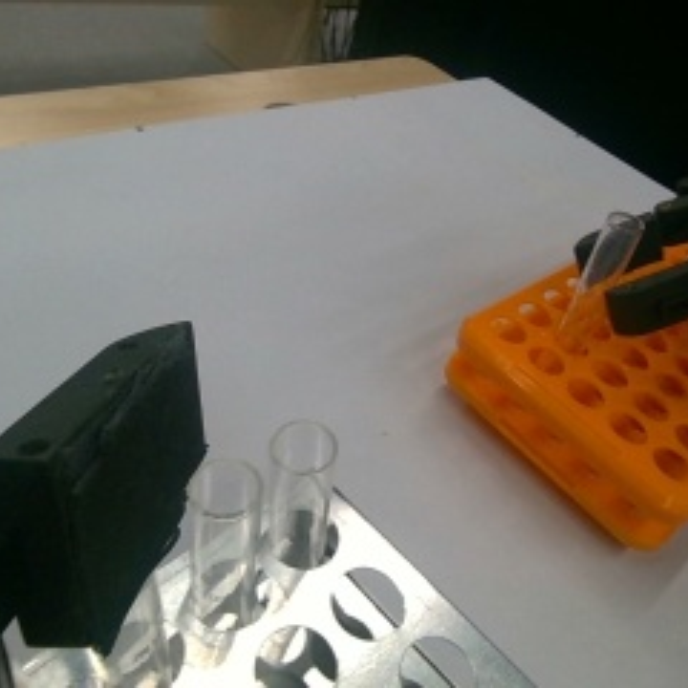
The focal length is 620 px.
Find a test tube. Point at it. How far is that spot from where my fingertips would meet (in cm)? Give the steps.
Where the fingertips would meet: pixel (451, 355), depth ≈ 11.2 cm
Test tube: pixel (299, 445), depth ≈ 14.3 cm
Forward = object depth - fingertip depth = 14.3 - 11.2 = 3.1 cm
Right of the fingertips ≈ -3.2 cm
Down from the fingertips ≈ 2.1 cm
Distance = sqrt(forward^2 + right^2 + down^2) = sqrt(3.1^2 + (-3.2)^2 + 2.1^2) = 4.9 cm
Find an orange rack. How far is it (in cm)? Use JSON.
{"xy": [603, 408], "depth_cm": 26.7}
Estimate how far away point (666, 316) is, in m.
0.253
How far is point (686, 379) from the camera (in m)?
0.296
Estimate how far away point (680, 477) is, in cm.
25.4
